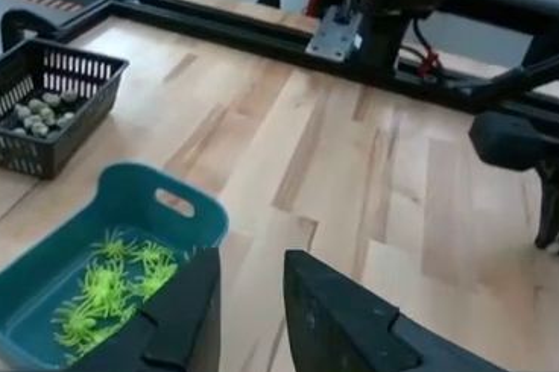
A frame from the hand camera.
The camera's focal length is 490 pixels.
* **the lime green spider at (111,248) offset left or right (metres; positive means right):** -0.082
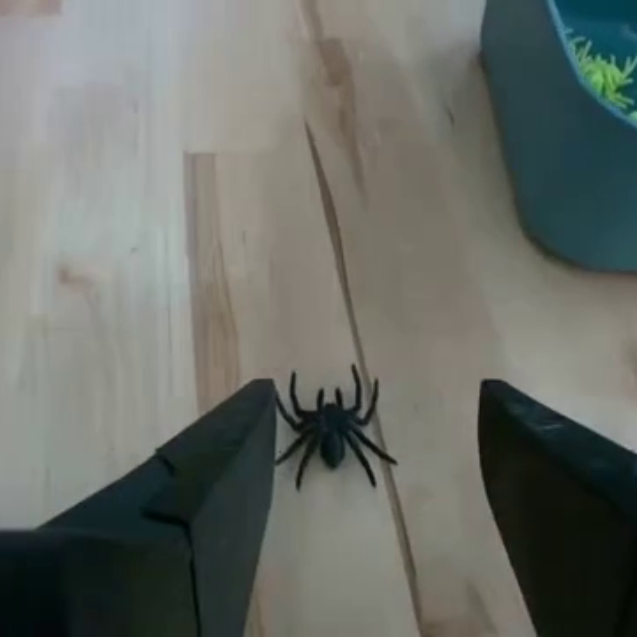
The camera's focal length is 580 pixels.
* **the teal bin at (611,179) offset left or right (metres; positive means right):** 0.059
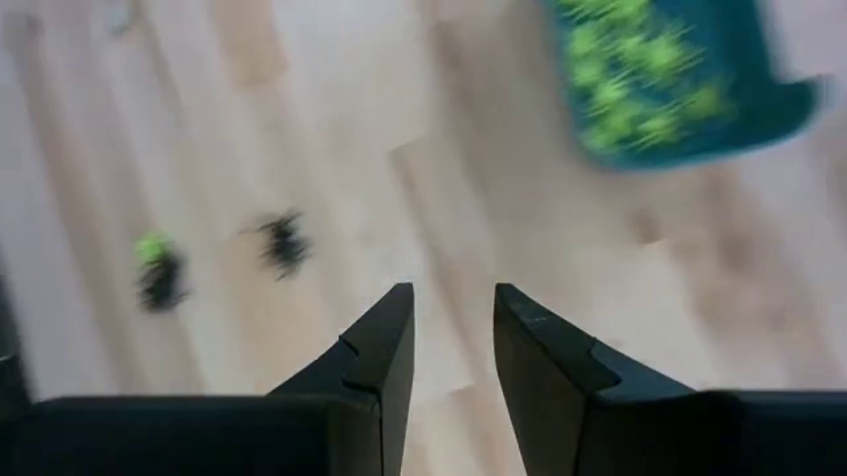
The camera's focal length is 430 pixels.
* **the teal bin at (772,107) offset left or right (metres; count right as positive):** 0.158
